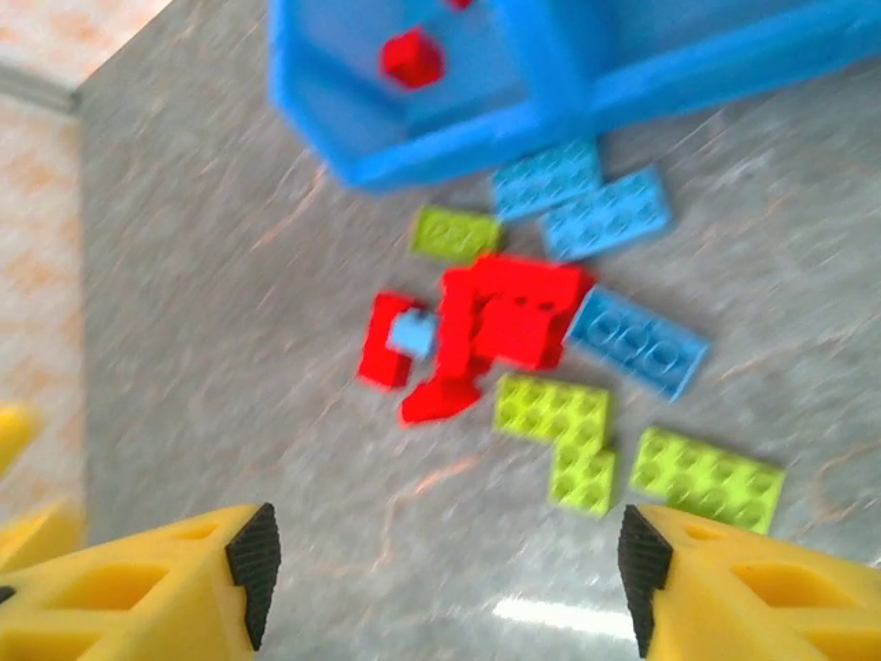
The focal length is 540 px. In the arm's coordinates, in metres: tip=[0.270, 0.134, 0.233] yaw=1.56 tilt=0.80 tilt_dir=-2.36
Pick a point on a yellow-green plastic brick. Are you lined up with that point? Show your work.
Yellow-green plastic brick: at (705, 481)
Spot straight below the gripper: (703, 422)
Offset right in the picture ~ 0.001 m
Offset up in the picture ~ -0.028 m
Picture right, in the arm's axes = (cos(yaw), sin(yaw)) = (cos(1.56), sin(1.56)) = (0.011, 1.000)
Picture up, in the arm's axes = (-sin(yaw), cos(yaw)) = (-1.000, 0.011)
Move = offset right * picture right + offset up * picture up = 0.001 * (0.011, 1.000) + (-0.028) * (-1.000, 0.011) = (0.028, 0.001) m
Target = tip + move = (0.270, 0.134) + (0.028, 0.001) = (0.298, 0.135) m
Length of the move = sqrt(0.028**2 + 0.001**2) = 0.028 m
Lined up (within 0.02 m)? 0.028 >= 0.02, so no
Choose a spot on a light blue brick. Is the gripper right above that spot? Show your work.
Light blue brick: at (628, 336)
Spot straight below the gripper: (703, 422)
Offset right in the picture ~ -0.030 m
Offset up in the picture ~ 0.044 m
Picture right, in the arm's axes = (cos(yaw), sin(yaw)) = (cos(1.56), sin(1.56)) = (0.011, 1.000)
Picture up, in the arm's axes = (-sin(yaw), cos(yaw)) = (-1.000, 0.011)
Move = offset right * picture right + offset up * picture up = -0.030 * (0.011, 1.000) + 0.044 * (-1.000, 0.011) = (-0.044, -0.030) m
Target = tip + move = (0.270, 0.134) + (-0.044, -0.030) = (0.226, 0.104) m
Length of the move = sqrt((-0.044)**2 + (-0.030)**2) = 0.053 m
Lined up (within 0.02 m)? 0.053 >= 0.02, so no
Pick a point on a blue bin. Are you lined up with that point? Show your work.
Blue bin: at (543, 72)
Spot straight below the gripper: (703, 422)
Offset right in the picture ~ -0.048 m
Offset up in the picture ~ 0.163 m
Picture right, in the arm's axes = (cos(yaw), sin(yaw)) = (cos(1.56), sin(1.56)) = (0.011, 1.000)
Picture up, in the arm's axes = (-sin(yaw), cos(yaw)) = (-1.000, 0.011)
Move = offset right * picture right + offset up * picture up = -0.048 * (0.011, 1.000) + 0.163 * (-1.000, 0.011) = (-0.164, -0.046) m
Target = tip + move = (0.270, 0.134) + (-0.164, -0.046) = (0.106, 0.088) m
Length of the move = sqrt((-0.164)**2 + (-0.046)**2) = 0.170 m
Lined up (within 0.02 m)? 0.170 >= 0.02, so no
